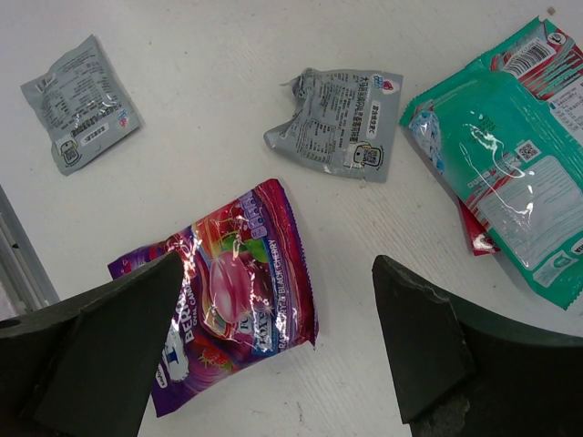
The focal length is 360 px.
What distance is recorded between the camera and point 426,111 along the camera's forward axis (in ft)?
0.86

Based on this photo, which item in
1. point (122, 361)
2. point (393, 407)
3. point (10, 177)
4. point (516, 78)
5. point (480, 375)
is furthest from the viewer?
point (10, 177)

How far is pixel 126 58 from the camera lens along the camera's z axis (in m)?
0.33

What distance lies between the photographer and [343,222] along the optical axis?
290 mm

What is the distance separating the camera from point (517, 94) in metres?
0.25

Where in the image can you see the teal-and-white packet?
(511, 182)

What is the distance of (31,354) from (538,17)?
0.36m

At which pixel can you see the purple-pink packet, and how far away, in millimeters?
[228,296], 264 millimeters

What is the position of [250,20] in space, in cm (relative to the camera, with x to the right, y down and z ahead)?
(-3.6, -18.0, 31.3)

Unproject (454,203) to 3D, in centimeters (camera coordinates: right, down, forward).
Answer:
(12.7, -1.6, 27.7)

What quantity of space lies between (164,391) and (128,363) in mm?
218

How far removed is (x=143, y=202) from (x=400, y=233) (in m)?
0.22

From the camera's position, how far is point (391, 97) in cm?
28.8

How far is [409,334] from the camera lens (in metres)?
0.11

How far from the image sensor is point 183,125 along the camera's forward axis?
318 millimetres

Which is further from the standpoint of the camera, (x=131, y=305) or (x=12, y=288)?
(x=12, y=288)

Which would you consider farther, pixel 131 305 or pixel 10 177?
pixel 10 177

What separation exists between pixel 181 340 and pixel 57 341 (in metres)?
0.21

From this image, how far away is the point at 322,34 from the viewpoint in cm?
30.2
